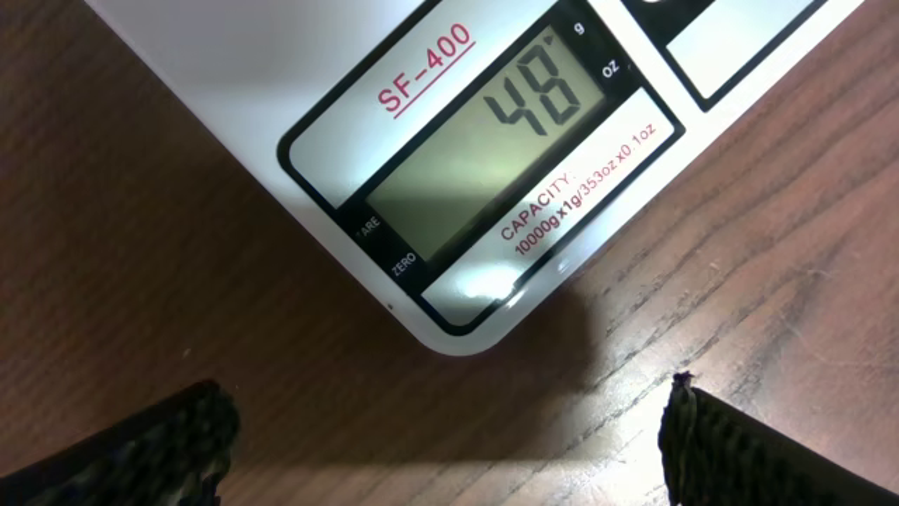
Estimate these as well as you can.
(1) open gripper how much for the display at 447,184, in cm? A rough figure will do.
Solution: About 2 cm
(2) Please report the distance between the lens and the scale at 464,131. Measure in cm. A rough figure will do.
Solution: About 9 cm
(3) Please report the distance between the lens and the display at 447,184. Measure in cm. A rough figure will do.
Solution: About 10 cm
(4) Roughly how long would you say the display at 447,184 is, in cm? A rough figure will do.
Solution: About 5 cm
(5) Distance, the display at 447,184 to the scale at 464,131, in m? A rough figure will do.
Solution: About 0.01 m
